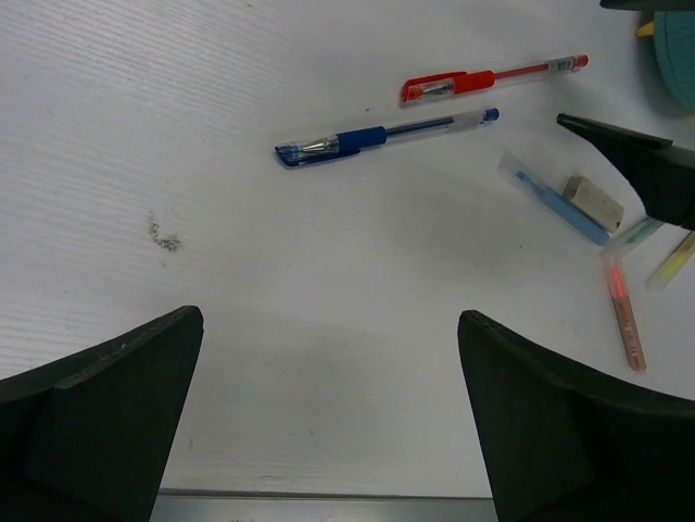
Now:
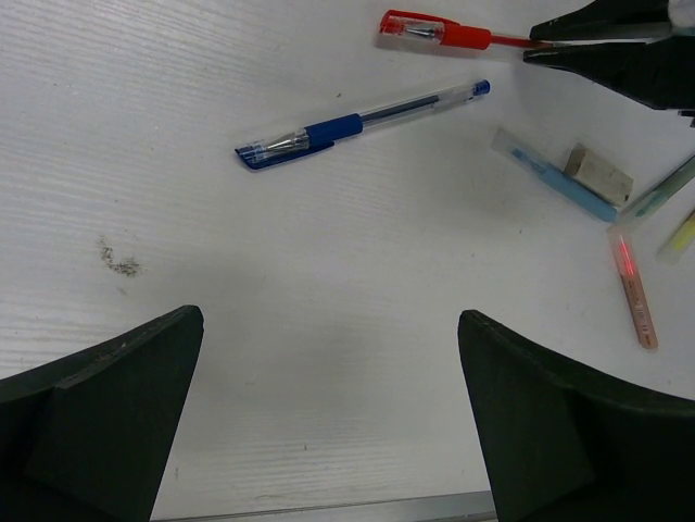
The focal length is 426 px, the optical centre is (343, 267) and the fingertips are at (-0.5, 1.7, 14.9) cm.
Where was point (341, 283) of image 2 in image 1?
[355, 278]
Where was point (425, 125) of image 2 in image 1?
[440, 142]
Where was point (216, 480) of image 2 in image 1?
[226, 455]
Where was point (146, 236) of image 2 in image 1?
[188, 216]
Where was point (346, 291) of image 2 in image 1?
[359, 287]
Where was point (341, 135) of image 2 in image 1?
[367, 144]
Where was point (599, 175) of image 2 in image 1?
[594, 201]
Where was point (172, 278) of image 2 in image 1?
[207, 257]
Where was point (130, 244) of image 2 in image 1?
[175, 222]
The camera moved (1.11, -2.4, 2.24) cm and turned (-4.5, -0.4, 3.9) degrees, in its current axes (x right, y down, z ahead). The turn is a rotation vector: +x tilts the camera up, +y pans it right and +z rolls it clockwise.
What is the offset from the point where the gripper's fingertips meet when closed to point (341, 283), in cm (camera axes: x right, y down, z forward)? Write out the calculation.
In image 1: (355, 278)
Lens distortion: small
Corrected for the turn = (355, 278) rotated by (4.5, 0.4, -3.9) degrees = (358, 244)
Disparity in y = 244 - 283 = -39 px
Pixels from centre = 244 - 267 = -23 px
Depth = (focal length × move down - pixels from centre × move ahead) / disparity = (426 × (-2.4) - (-23) × 2.24) / (-39) = (-1022.4 - (-51.52)) / (-39) = -970.88 / (-39) = 24.9 cm
Right of the camera = (x - centre x) × depth / focal length = (341 - 343) × 24.9 / 426 = -0.1 cm
Down from the camera = (y - centre y) × depth / focal length = (283 - 267) × 24.9 / 426 = 0.9 cm
Offset = (right, down, depth) - fingertips = (-0.1, 0.9, 24.9) - (-0.5, 1.7, 14.9) = (0.4, -0.8, 10.0) cm
If I closed now, would that point be between the fingertips? no
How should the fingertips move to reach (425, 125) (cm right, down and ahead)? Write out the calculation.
In image 1: (440, 142)
Lens distortion: small
Corrected for the turn = (440, 142) rotated by (4.5, 0.4, -3.9) degrees = (436, 98)
Disparity in y = 98 - 125 = -27 px
Pixels from centre = 98 - 267 = -169 px
Depth = (focal length × move down - pixels from centre × move ahead) / disparity = (426 × (-2.4) - (-169) × 2.24) / (-27) = (-1022.4 - (-378.56)) / (-27) = -643.84 / (-27) = 23.8 cm
Right of the camera = (x - centre x) × depth / focal length = (425 - 343) × 23.8 / 426 = 4.6 cm
Down from the camera = (y - centre y) × depth / focal length = (125 - 267) × 23.8 / 426 = -7.9 cm
Offset = (right, down, depth) - fingertips = (4.6, -7.9, 23.8) - (-0.5, 1.7, 14.9) = (5.1, -9.6, 8.9) cm
If I closed now, would that point be between the fingertips? no
